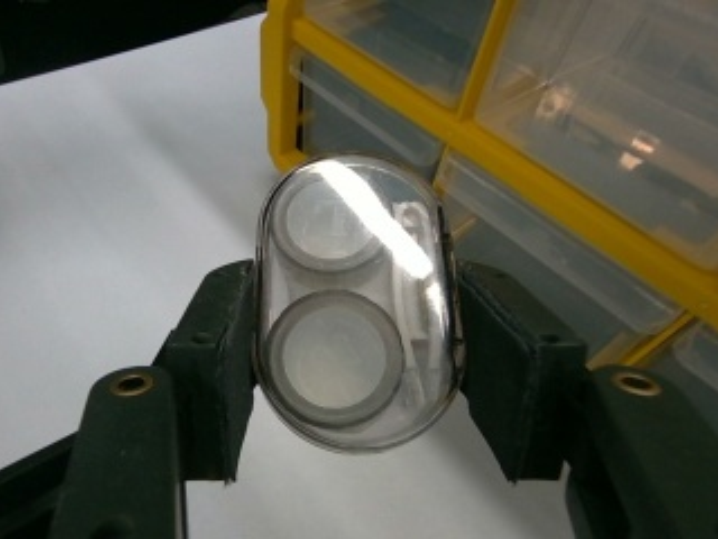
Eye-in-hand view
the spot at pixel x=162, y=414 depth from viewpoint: 5.9 centimeters
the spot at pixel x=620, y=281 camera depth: 20.2 centimeters
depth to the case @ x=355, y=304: 9.0 centimeters
